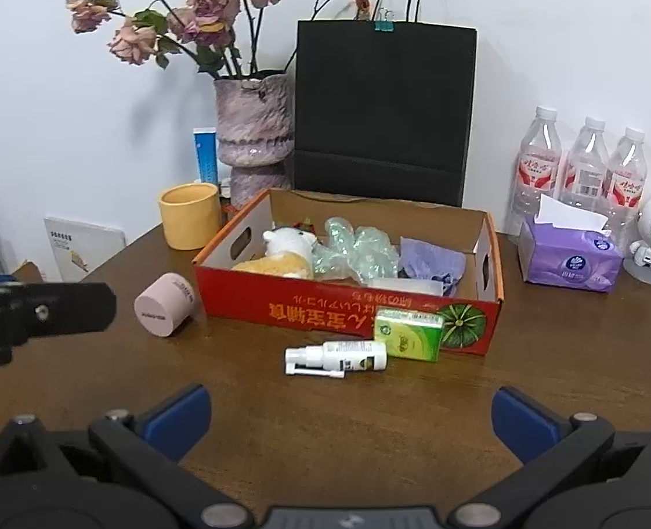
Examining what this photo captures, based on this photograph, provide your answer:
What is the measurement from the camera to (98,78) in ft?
2.85

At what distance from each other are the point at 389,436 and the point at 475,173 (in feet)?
1.57

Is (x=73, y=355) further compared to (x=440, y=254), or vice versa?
(x=440, y=254)

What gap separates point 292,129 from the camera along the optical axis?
2.294 ft

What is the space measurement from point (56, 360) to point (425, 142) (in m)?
0.54

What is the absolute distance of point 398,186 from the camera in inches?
23.66

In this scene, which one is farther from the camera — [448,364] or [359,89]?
[359,89]

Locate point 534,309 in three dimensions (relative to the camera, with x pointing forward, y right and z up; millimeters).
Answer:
(493, 259, -55)

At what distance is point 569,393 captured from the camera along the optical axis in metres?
0.37

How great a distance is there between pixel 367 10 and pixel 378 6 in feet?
0.07

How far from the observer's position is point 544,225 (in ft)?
1.77

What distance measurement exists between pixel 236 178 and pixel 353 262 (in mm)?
307

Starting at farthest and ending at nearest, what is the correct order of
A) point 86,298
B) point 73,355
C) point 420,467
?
point 73,355, point 420,467, point 86,298

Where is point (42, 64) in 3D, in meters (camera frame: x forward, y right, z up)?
(0.918, -0.795, 0.563)

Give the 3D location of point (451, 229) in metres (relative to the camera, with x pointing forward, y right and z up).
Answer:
(0.595, 0.177, 0.051)

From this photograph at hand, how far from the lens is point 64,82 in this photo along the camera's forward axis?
3.009 ft

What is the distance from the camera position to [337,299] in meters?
0.43

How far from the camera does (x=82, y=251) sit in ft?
3.90

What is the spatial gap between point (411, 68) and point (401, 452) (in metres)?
0.46

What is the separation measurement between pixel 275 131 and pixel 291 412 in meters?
0.46

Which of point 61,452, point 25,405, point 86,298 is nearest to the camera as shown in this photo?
point 61,452

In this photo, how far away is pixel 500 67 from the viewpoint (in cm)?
57.0

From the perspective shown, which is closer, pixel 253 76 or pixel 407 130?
pixel 407 130
